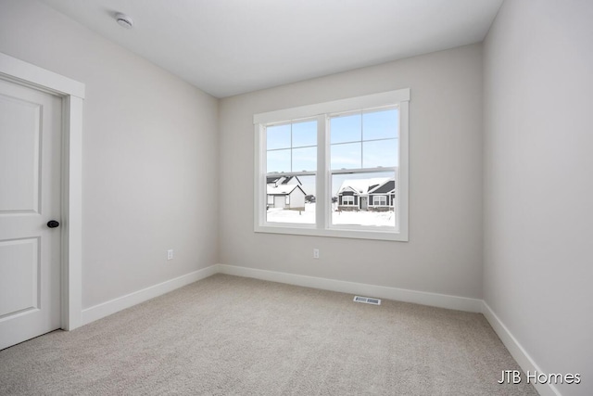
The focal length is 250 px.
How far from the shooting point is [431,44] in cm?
266

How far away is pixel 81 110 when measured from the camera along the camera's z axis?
236 cm

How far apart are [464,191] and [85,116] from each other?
388 cm

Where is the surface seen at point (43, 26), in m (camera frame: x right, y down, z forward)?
(-2.13, -1.44, 2.11)

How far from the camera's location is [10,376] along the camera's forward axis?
166 cm

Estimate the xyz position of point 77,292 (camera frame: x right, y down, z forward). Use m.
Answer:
(-2.02, 0.87, 2.32)

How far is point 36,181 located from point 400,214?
3.56m

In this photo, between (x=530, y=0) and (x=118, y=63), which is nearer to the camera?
(x=530, y=0)

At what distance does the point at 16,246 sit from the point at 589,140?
3818mm

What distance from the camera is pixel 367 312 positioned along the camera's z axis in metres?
2.66

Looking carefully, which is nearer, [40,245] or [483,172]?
[40,245]

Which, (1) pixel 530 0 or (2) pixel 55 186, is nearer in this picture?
(1) pixel 530 0

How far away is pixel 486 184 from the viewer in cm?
250

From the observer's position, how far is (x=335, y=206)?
11.2 feet

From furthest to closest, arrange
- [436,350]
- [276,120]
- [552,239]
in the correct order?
[276,120] → [436,350] → [552,239]

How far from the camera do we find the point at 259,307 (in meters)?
2.78

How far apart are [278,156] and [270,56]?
1345mm

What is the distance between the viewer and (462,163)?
2.69 m

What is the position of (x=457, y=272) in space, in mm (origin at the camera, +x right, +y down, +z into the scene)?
(1731, 798, 2711)

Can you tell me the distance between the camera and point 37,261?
2.18 meters

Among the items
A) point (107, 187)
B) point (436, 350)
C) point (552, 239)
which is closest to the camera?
point (552, 239)

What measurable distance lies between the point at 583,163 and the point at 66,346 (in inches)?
142

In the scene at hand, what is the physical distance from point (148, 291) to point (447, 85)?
13.6 ft
